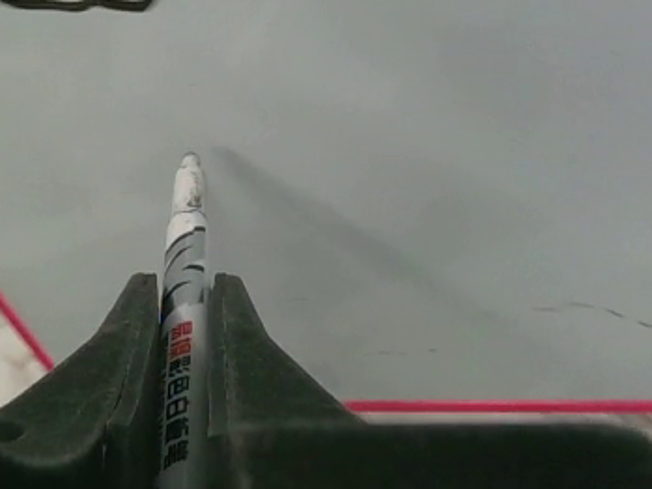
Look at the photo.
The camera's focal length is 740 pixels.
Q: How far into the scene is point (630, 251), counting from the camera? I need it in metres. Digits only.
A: 0.214
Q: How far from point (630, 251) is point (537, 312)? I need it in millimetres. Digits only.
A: 35
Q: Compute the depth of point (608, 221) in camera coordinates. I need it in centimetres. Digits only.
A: 20.8
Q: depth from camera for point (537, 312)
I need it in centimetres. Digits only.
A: 23.6
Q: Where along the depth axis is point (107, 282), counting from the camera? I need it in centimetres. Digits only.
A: 25.5
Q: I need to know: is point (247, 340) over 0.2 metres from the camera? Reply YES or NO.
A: NO
